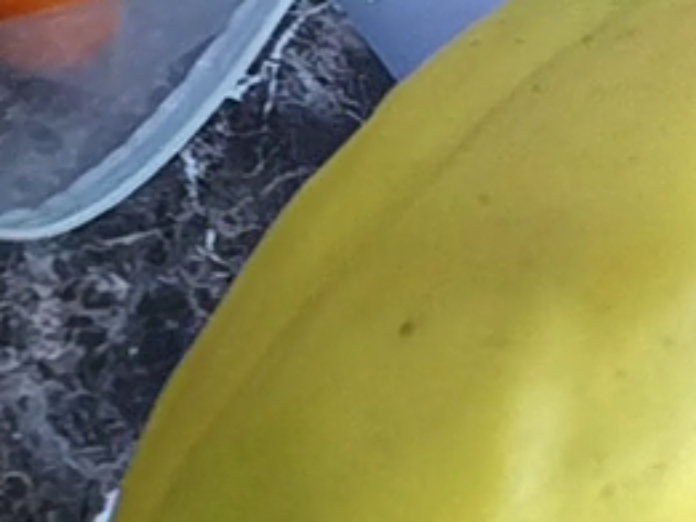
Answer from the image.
lens-to-point 118,262 distance: 35.8 cm
farther item, point 44,520 vs point 92,294: Point 92,294
point 660,443 depth value: 5.0 cm
